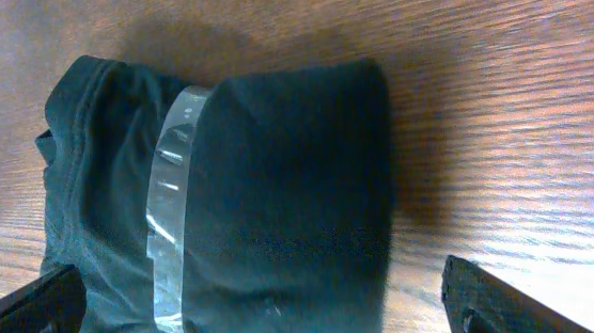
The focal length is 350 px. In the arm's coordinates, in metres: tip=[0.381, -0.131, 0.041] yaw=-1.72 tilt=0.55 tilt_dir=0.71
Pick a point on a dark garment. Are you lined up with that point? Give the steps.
Dark garment: pixel (288, 205)
Where the gripper would land: (269, 264)
Error right in the picture ~ 0.005 m
Error up in the picture ~ 0.019 m
Picture right, in the arm's axes = (cos(yaw), sin(yaw)) = (cos(-1.72), sin(-1.72)) = (-0.149, -0.989)
Picture up, in the arm's axes = (-sin(yaw), cos(yaw)) = (0.989, -0.149)
Move = error right * picture right + error up * picture up = 0.005 * (-0.149, -0.989) + 0.019 * (0.989, -0.149) = (0.018, -0.008) m
New position = tip + move = (0.381, -0.131) + (0.018, -0.008) = (0.399, -0.139) m
Distance to move = sqrt(0.018**2 + (-0.008)**2) = 0.01970 m
Lined up (within 0.02 m)? 0.01970 < 0.02, so yes
